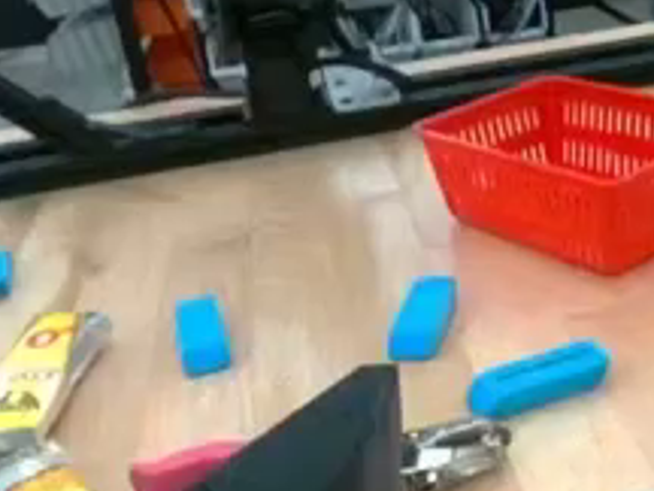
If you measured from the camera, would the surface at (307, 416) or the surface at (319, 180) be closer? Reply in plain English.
Closer: the surface at (307, 416)

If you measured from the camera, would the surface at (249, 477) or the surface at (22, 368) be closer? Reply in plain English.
Closer: the surface at (249, 477)

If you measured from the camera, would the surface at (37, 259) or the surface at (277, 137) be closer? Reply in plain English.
Closer: the surface at (37, 259)

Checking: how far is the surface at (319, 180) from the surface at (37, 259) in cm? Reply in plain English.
~17.7 centimetres

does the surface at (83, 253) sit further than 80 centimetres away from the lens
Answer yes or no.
no

